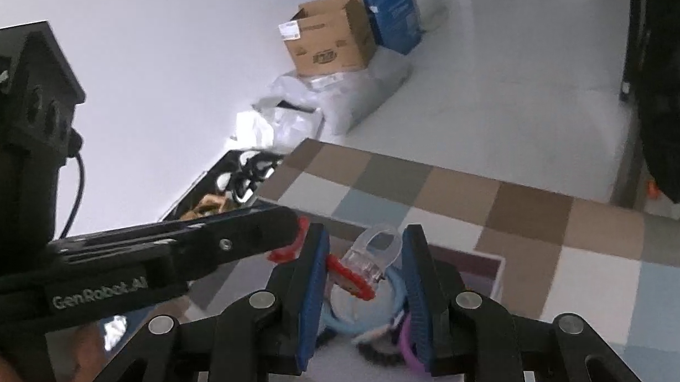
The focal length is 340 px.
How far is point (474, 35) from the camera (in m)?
1.362
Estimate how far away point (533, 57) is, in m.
1.125
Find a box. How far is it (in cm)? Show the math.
Pixel: (328, 37)
Edge pixels: (287, 48), (370, 26)
Apparent size = sqrt((370 - 287)^2 + (48 - 26)^2) = 86 px
Actual size ≈ 29.3 cm
Distance from the camera = focal length * actual size / apparent size = 340 * 29.3 / 86 = 115.8 cm
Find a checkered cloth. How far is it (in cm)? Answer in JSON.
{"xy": [648, 262], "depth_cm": 16.6}
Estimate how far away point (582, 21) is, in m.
1.225
